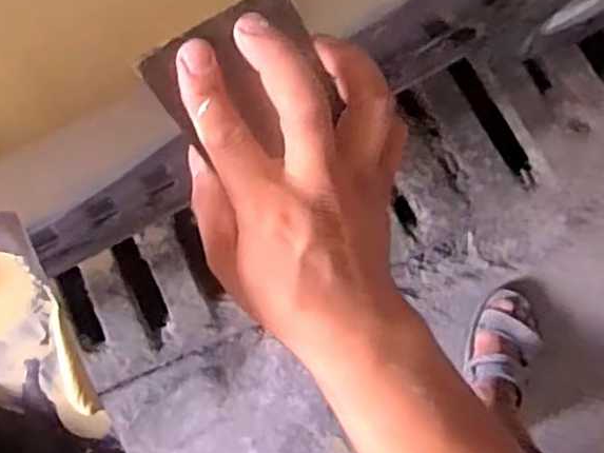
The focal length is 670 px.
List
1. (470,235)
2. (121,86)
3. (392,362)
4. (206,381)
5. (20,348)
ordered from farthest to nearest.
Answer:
(470,235) > (206,381) > (392,362) > (121,86) > (20,348)

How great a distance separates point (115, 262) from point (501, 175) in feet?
2.230

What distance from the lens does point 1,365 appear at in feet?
0.838

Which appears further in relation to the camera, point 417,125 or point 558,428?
point 417,125

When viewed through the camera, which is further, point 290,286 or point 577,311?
point 577,311

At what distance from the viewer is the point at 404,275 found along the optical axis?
46.38 inches

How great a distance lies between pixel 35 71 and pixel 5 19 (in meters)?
0.027

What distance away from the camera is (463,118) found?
4.150ft

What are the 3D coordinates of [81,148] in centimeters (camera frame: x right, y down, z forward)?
(-12.5, -4.4, 36.4)

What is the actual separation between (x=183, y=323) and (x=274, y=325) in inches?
34.14

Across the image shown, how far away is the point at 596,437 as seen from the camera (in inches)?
42.70

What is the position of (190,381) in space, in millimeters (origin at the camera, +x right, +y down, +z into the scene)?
(-182, 250, 1077)

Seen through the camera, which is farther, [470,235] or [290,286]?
[470,235]

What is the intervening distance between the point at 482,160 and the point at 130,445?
761 millimetres

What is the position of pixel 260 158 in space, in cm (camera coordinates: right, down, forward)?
(-1.9, -2.9, 29.0)

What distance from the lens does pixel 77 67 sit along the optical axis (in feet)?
0.850

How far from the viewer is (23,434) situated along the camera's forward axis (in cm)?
27.8

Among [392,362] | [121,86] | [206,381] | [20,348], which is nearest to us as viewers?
[20,348]

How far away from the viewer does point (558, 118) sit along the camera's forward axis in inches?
50.77

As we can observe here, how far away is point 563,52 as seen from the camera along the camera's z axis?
4.258 feet

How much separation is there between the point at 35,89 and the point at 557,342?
1.044m

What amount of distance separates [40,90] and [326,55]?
0.130 meters

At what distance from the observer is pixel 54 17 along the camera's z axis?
9.29 inches
